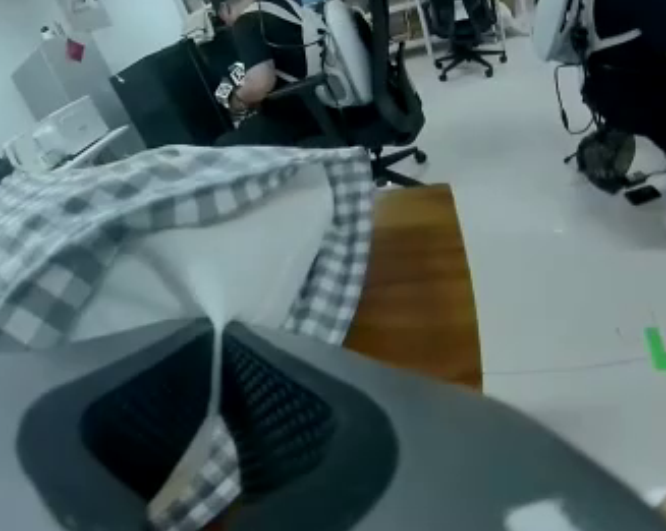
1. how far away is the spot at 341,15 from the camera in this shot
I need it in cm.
84.9 cm
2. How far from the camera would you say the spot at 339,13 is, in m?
0.847 m
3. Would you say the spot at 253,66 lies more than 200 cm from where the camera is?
no
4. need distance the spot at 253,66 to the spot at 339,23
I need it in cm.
34.7 cm
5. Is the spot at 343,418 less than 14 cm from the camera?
yes
